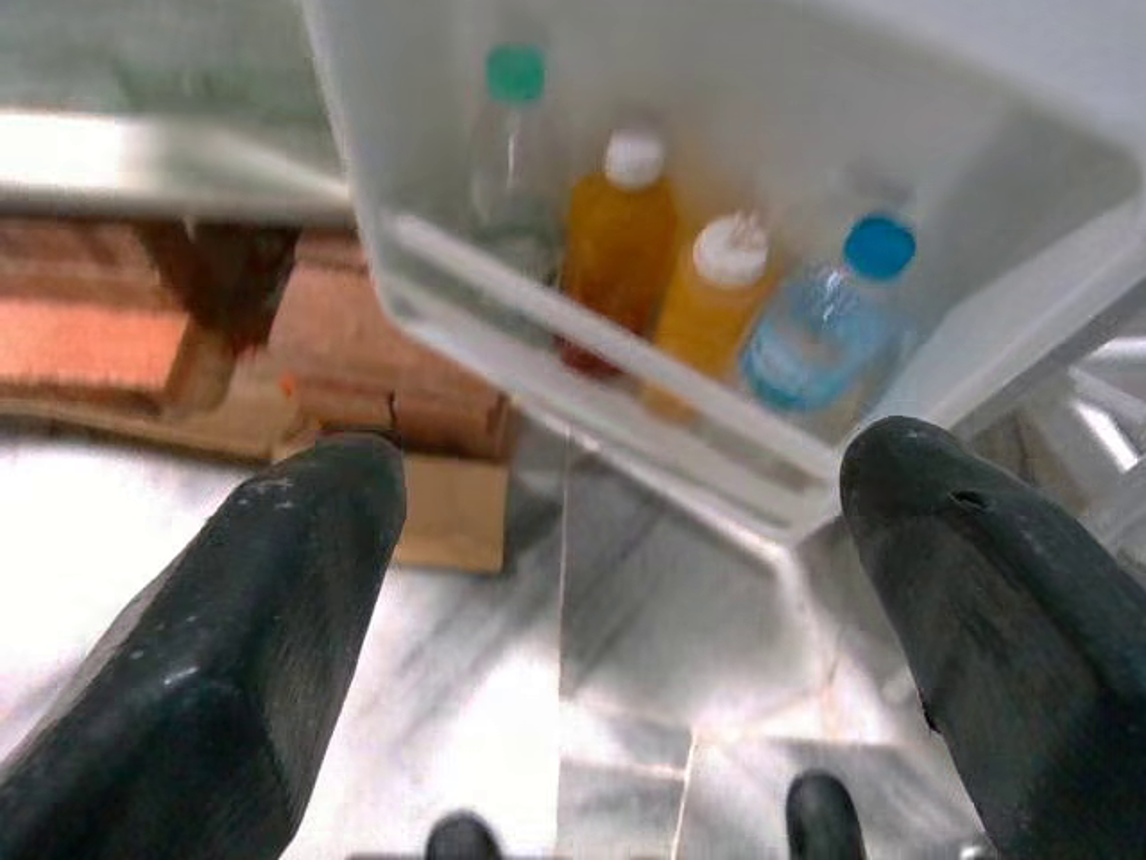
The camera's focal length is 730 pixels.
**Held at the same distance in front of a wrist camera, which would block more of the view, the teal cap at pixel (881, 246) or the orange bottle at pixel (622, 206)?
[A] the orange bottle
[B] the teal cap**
[A] the orange bottle

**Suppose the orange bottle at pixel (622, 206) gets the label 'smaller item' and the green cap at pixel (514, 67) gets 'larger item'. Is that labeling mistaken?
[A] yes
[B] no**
[A] yes

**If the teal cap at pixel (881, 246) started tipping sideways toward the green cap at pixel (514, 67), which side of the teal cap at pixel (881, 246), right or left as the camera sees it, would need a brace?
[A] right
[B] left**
[B] left

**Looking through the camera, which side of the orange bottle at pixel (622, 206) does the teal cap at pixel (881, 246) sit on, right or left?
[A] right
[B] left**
[A] right

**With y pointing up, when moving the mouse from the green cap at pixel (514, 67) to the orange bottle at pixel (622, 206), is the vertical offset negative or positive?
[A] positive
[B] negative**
[B] negative

